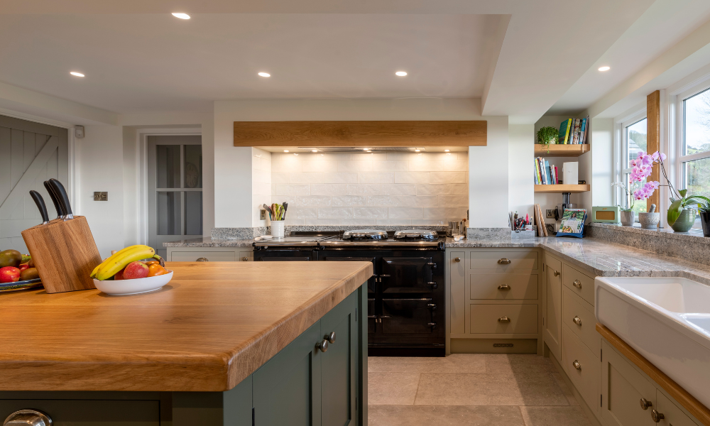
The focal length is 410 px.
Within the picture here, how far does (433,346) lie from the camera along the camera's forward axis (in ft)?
10.4

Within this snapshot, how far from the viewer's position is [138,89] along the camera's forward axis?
3.31 meters

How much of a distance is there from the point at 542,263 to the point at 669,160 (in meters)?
1.15

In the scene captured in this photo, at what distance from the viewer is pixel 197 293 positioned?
1159 millimetres

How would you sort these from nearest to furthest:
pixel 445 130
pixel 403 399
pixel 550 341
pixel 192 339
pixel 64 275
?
pixel 192 339
pixel 64 275
pixel 403 399
pixel 550 341
pixel 445 130

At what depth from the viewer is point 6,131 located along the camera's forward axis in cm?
357

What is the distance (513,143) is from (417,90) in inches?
46.0

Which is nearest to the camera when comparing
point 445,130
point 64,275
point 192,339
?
point 192,339

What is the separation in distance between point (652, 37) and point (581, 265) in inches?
56.7

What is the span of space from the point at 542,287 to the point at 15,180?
4.60 m

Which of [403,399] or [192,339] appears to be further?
[403,399]

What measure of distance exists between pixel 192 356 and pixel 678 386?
1.40m

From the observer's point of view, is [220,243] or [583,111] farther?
[583,111]

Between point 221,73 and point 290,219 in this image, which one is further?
point 290,219

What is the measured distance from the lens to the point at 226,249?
3.33 m

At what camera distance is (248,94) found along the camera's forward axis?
3.36 m

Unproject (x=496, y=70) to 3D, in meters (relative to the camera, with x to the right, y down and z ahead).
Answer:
(0.82, -0.83, 2.37)

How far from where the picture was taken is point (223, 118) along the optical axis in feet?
11.7

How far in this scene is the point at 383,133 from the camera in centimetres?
345

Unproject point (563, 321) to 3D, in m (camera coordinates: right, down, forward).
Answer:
(1.32, 0.69, 2.59)

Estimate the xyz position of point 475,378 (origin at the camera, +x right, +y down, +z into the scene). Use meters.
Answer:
(0.81, 1.11, 2.74)

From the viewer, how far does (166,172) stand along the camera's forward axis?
4398mm

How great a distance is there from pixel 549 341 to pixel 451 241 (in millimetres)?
996
